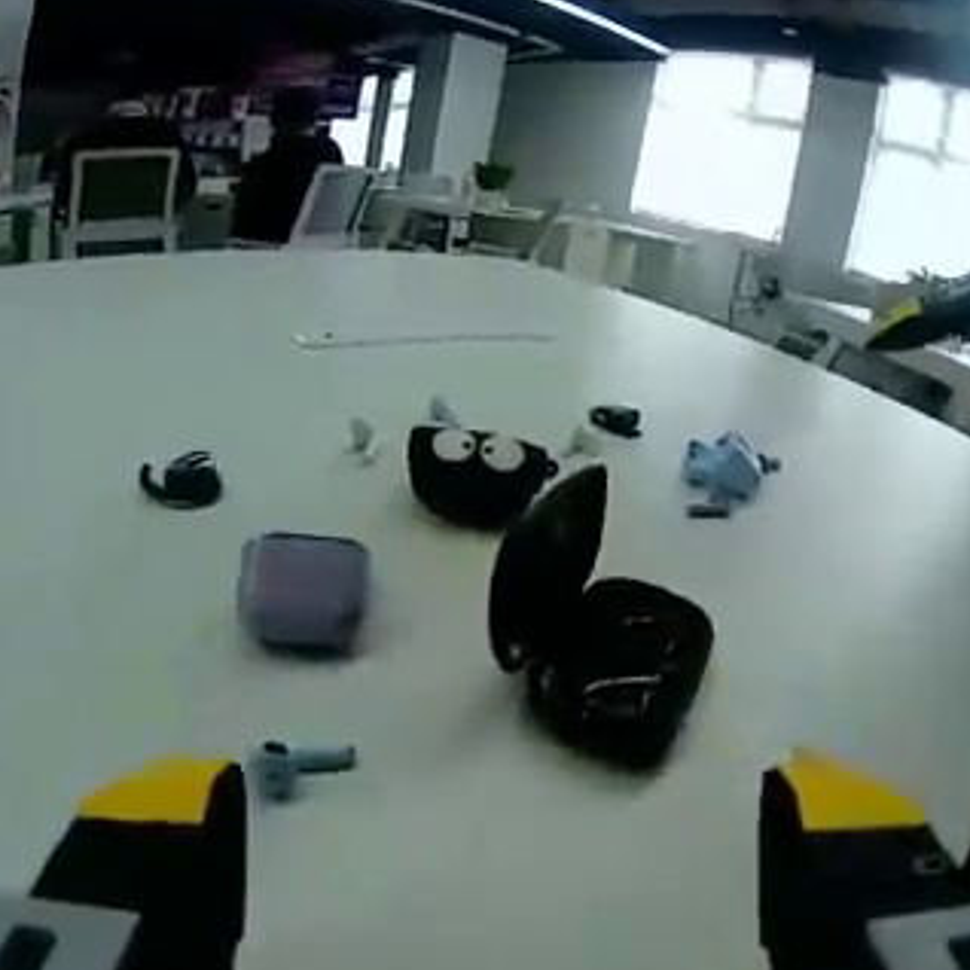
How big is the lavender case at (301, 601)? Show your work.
Physical size ≈ 4.1 cm
Endpoints: (296, 651), (309, 535)
Apparent size = sqrt((309 - 296)^2 + (651 - 535)^2) = 117 px
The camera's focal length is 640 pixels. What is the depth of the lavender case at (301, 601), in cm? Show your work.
Distance from the camera = focal length * physical size / apparent size = 640 * 4.1 / 117 = 22.4 cm
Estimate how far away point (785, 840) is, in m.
0.084
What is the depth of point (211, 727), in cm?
17.6
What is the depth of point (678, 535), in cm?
34.1
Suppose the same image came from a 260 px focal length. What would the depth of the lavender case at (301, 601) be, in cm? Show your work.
Distance from the camera = focal length * physical size / apparent size = 260 * 4.1 / 117 = 9.1 cm
